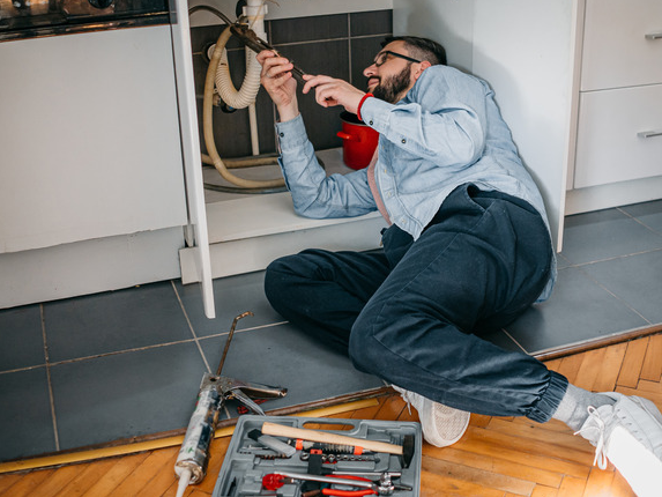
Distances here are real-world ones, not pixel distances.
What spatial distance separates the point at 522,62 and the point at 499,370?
2.79 feet

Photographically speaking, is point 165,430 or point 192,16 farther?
point 192,16

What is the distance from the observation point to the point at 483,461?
1.64 metres

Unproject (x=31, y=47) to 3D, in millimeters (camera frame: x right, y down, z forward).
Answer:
(-676, -454, 1929)

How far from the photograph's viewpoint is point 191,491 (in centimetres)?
159

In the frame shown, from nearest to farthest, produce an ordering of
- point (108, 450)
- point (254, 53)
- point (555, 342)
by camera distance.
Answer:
point (108, 450) < point (555, 342) < point (254, 53)

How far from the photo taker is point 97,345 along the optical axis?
6.79ft

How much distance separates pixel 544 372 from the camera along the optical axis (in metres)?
1.57

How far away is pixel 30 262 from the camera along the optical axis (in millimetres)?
2206

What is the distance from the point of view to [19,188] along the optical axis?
205 centimetres

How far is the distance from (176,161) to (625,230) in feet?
4.62

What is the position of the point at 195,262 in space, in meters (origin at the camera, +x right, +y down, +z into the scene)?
(-0.37, 0.04, 2.31)

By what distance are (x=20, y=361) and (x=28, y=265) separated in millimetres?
301

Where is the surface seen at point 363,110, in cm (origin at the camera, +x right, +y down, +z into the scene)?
(7, -32, 193)

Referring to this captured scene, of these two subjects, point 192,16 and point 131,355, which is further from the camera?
point 192,16

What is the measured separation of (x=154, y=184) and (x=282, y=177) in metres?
0.51

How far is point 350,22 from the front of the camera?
269cm

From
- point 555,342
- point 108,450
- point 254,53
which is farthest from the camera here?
point 254,53

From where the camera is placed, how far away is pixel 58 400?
73.6 inches

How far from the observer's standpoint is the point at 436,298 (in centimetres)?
172

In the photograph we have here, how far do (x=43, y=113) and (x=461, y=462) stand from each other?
4.07 feet

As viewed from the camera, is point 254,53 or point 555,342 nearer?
point 555,342

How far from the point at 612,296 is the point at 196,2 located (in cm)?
144
